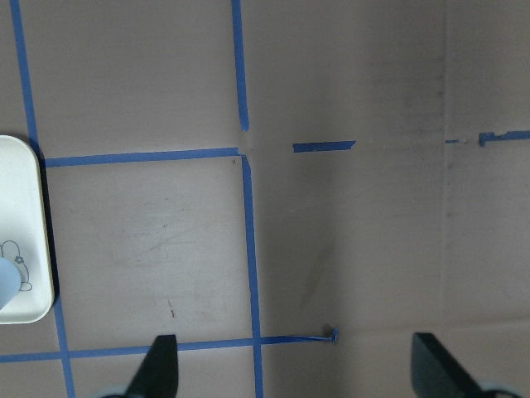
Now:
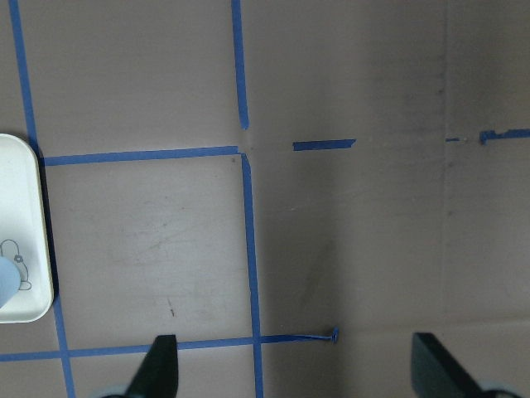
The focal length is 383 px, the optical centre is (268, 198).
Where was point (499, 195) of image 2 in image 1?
[499, 196]
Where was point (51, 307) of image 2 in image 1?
[52, 308]
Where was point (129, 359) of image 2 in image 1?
[129, 360]
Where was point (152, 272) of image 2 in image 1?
[153, 273]
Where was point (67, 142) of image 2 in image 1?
[68, 143]
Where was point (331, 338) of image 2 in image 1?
[331, 339]
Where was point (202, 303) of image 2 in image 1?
[202, 304]
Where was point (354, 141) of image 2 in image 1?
[353, 142]
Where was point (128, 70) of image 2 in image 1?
[129, 71]
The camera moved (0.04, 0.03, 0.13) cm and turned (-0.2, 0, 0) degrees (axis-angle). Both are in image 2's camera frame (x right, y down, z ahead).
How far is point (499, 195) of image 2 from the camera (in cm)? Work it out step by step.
Match in image 1: (499, 196)
Lens distortion: small
With the camera's turn undone = (499, 196) rotated by (0.2, 0, 0) degrees = (499, 195)
Disparity in x = 499 - 499 = 0 px, too small to triangulate
Depth by eye: about 46.9 cm
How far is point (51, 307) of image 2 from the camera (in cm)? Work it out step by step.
Match in image 1: (52, 308)
Lens distortion: small
With the camera's turn undone = (52, 308) rotated by (0.2, 0, 0) degrees = (52, 307)
Disparity in x = 52 - 51 = 1 px, too small to triangulate
Depth by eye: about 46.8 cm
